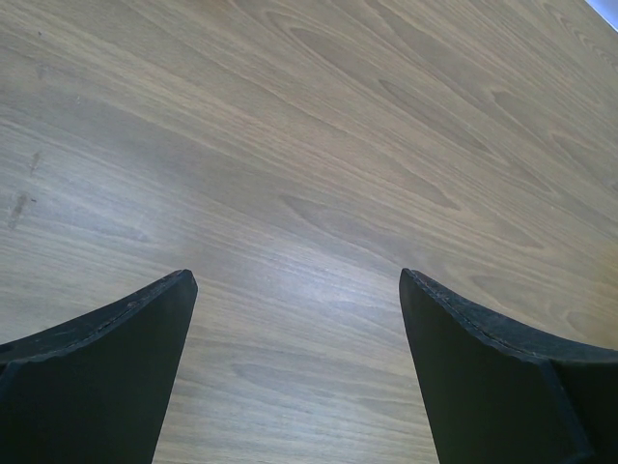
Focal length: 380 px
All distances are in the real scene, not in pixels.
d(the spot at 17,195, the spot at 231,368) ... 18 centimetres
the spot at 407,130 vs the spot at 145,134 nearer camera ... the spot at 145,134
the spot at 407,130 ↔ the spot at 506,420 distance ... 33 centimetres
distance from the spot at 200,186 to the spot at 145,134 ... 5 centimetres
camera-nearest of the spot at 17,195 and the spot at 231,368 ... the spot at 17,195
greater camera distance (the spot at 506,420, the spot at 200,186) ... the spot at 200,186
